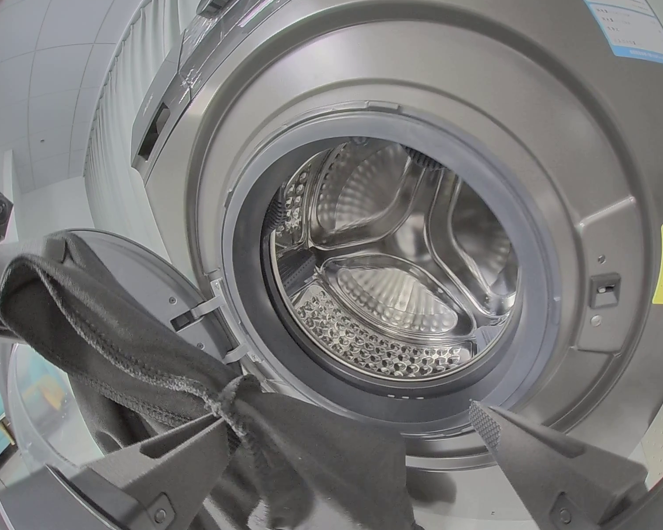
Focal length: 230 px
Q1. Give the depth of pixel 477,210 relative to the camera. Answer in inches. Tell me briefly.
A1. Pixel 477,210 sits 14.2 inches from the camera.

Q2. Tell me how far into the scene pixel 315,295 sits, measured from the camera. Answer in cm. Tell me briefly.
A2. In this image, the depth of pixel 315,295 is roughly 54.9 centimeters.

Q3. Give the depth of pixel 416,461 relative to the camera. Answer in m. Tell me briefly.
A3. The distance between the lens and pixel 416,461 is 0.213 meters.

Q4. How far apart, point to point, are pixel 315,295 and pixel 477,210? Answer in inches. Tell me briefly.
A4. The distance from pixel 315,295 to pixel 477,210 is 15.6 inches.

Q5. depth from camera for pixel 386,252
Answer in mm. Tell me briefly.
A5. The estimated depth of pixel 386,252 from the camera is 472 millimeters.

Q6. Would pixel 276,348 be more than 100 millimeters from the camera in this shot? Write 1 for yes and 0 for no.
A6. 1

